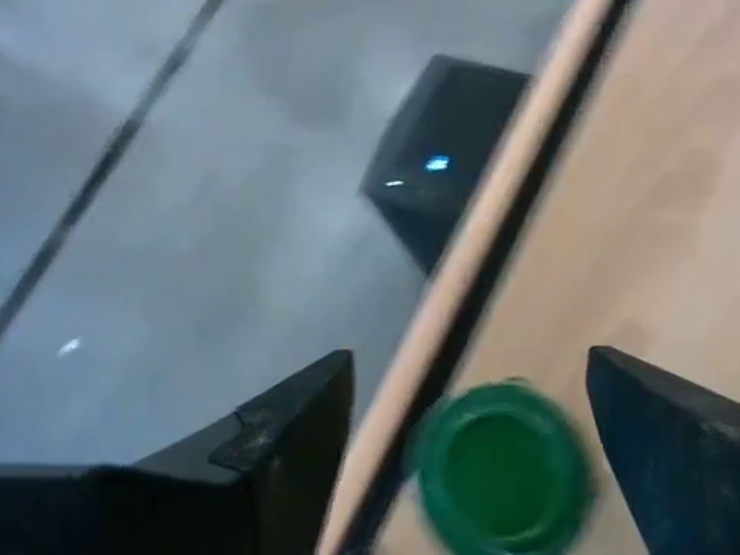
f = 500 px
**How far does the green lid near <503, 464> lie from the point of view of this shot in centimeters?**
~11.8 cm

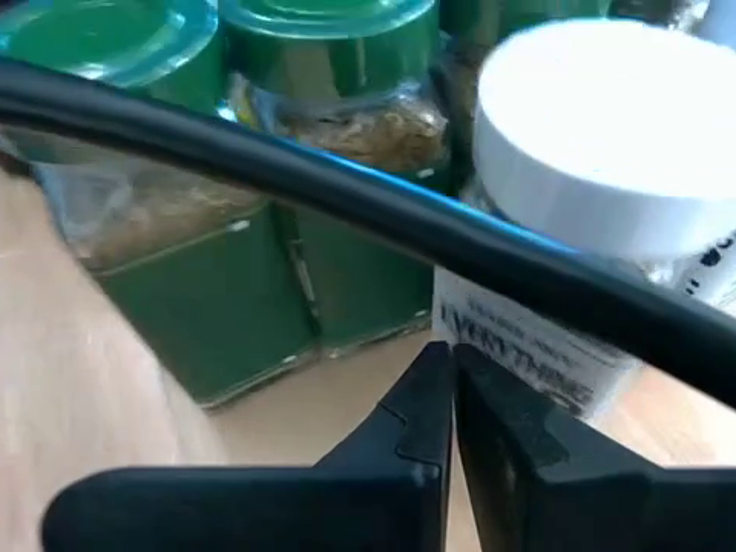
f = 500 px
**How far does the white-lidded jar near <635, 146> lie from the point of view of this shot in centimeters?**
~6.4 cm

